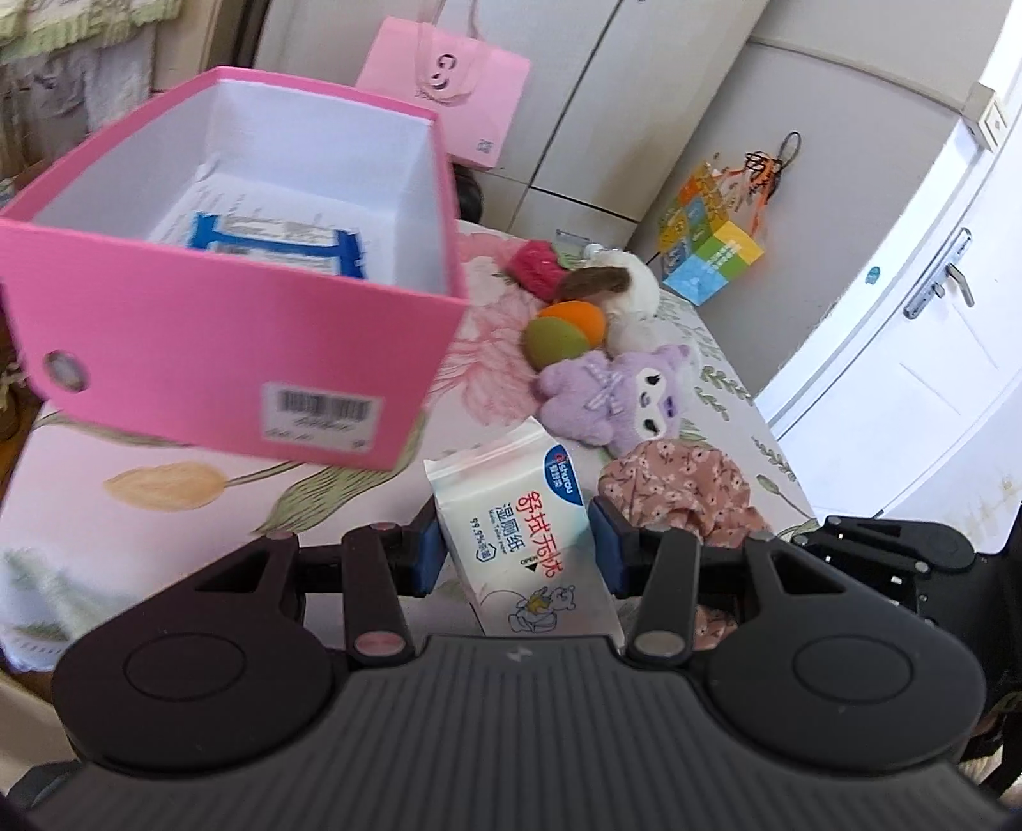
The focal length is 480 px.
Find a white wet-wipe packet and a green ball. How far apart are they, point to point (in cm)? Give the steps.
White wet-wipe packet: pixel (509, 497), depth ≈ 12.7 cm
Green ball: pixel (548, 339), depth ≈ 32.8 cm
Difference across the image ≈ 7.0 cm
Depth difference = 32.8 − 12.7 = 20.1 cm
Total distance = √(difference across the image² + depth difference²) = √(7.0² + 20.1²) = 21.3 cm
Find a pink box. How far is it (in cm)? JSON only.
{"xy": [193, 347], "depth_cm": 14.5}
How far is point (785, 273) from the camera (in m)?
0.754
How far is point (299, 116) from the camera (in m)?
0.314
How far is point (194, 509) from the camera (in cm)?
16.8
